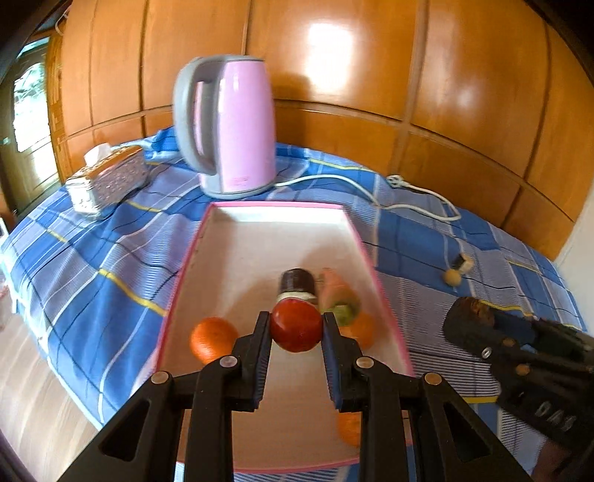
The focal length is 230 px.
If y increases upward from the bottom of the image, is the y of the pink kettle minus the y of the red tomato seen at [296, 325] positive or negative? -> Positive.
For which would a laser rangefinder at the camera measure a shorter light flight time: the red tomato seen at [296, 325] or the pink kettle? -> The red tomato.
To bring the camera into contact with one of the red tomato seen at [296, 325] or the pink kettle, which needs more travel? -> The pink kettle.
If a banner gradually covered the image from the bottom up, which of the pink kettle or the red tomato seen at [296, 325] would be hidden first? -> The red tomato.
